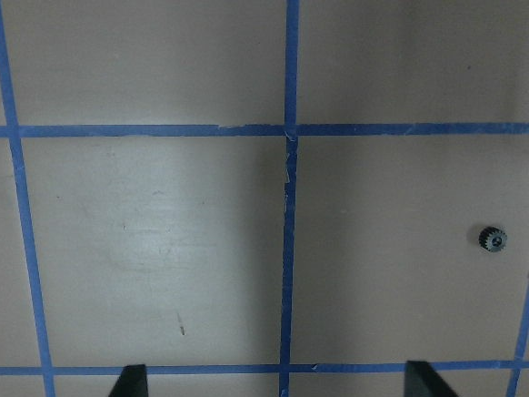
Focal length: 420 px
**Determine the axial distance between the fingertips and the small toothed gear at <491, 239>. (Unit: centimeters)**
The small toothed gear at <491, 239>: 23.4 centimeters.

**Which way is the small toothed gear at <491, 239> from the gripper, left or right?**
Right, no doubt.

